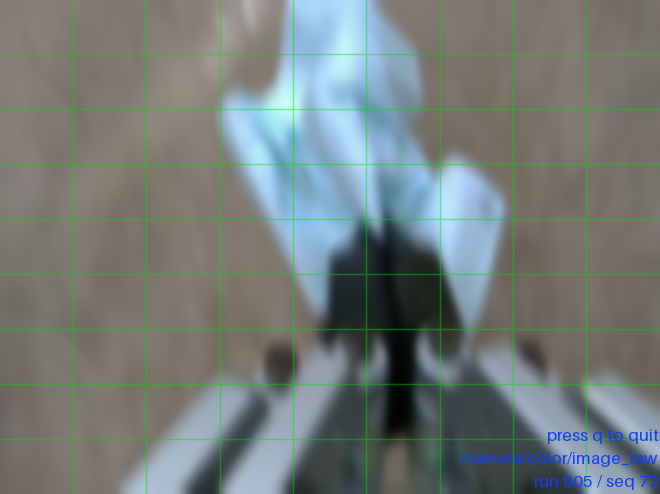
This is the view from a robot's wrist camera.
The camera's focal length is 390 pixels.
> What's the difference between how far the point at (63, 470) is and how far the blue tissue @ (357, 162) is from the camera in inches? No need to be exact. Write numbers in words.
five inches
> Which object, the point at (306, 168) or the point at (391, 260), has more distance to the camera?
the point at (306, 168)
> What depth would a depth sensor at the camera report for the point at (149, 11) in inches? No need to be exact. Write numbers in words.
thirteen inches
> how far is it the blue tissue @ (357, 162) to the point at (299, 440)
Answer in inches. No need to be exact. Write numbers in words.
three inches
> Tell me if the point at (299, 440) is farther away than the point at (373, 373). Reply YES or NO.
NO
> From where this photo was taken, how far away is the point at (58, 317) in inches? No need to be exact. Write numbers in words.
eleven inches
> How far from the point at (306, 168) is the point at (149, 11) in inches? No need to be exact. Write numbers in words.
eleven inches
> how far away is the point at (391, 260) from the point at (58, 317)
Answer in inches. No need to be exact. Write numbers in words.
eleven inches
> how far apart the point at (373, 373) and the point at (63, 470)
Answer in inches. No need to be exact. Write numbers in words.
ten inches
